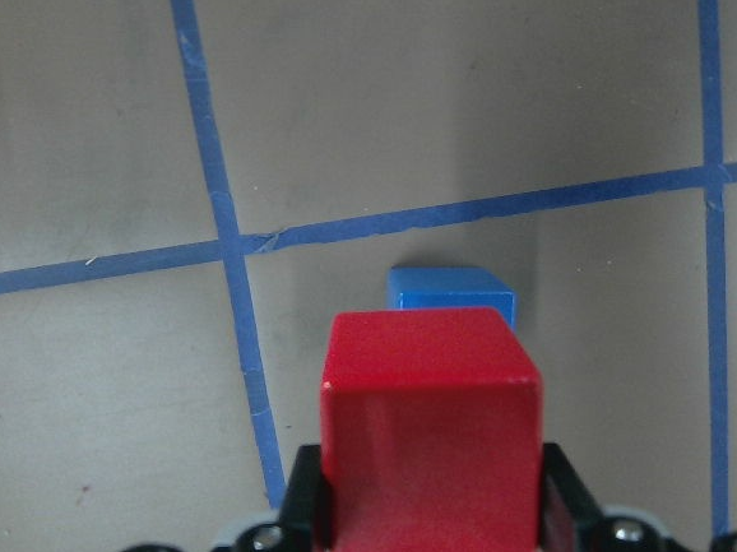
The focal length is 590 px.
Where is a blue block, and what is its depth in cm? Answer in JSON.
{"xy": [454, 293], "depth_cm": 24.1}
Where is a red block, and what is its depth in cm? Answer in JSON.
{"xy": [431, 432], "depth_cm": 13.4}
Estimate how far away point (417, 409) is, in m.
0.133
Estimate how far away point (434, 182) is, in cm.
27.9
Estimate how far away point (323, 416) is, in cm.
13.3
